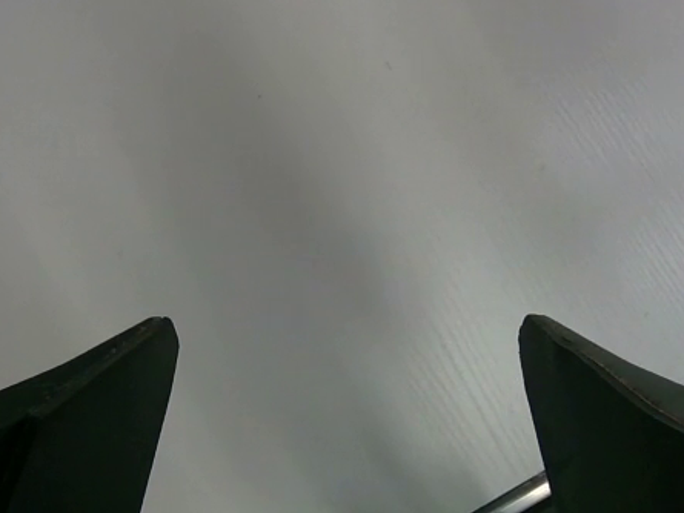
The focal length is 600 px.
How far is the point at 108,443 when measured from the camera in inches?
4.35

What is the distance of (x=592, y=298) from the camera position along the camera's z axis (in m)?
0.38

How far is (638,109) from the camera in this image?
14.90 inches

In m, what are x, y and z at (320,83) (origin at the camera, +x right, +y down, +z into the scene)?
(-0.014, -0.112, 0.388)

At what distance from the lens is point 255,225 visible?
39.1 centimetres

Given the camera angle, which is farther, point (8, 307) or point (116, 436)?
point (8, 307)

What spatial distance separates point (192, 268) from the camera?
39.3cm

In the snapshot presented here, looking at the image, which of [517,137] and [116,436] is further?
[517,137]

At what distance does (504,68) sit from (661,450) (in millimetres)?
341

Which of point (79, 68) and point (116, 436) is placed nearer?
point (116, 436)

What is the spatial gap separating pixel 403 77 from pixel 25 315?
29.5 centimetres

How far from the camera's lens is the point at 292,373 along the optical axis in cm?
39.0

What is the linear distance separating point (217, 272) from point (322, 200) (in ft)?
0.27

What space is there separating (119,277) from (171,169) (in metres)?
0.08

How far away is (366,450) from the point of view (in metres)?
0.39

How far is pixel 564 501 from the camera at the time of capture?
119 mm

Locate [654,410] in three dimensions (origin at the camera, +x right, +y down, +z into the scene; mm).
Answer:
(45, 22, 86)

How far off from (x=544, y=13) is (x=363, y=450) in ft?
1.00

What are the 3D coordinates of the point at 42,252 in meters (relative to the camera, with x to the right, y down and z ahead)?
(-0.200, -0.003, 0.398)

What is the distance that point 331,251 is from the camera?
0.39 metres

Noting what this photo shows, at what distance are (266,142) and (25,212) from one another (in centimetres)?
16.9
